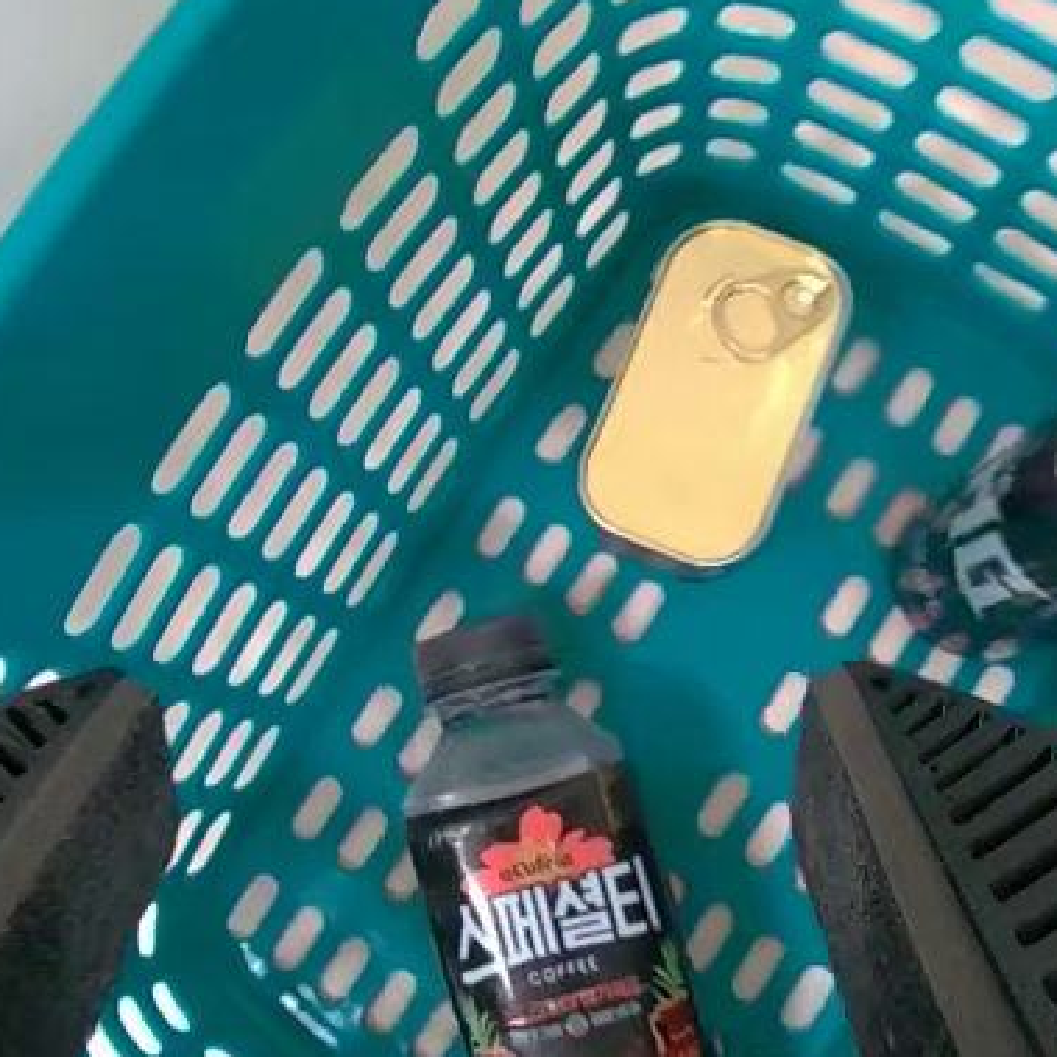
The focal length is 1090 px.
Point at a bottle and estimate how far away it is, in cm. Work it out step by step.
Location: (575, 994)
Edge pixels: (444, 967), (660, 902)
Span in pixels = sqrt((660 - 444)**2 + (967 - 902)**2) = 226 px
Real span ~ 5.9 cm
Depth = focal length * real span / span in pixels = 1090 * 5.9 / 226 = 28.5 cm
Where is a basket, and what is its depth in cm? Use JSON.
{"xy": [4, 408], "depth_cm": 17.1}
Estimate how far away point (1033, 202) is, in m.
0.305
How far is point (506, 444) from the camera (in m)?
0.360
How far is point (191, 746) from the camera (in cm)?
28.9
